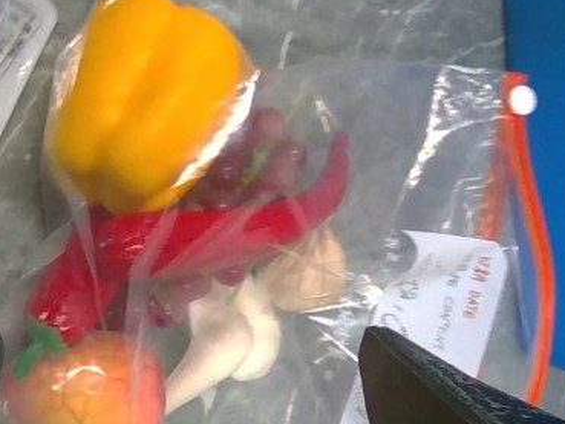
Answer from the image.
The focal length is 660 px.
**depth check: the spot at pixel x=97, y=164 vs the spot at pixel x=156, y=334, which is farther
Reply in plain English.**
The spot at pixel x=156, y=334, I'd say.

**depth check: the spot at pixel x=317, y=187 vs the spot at pixel x=123, y=343, which is farther
Reply in plain English.**
The spot at pixel x=317, y=187, I'd say.

**camera to the spot at pixel x=11, y=63 distance pls
Answer in m. Reply in plain English.**
Roughly 0.277 metres from the viewpoint.

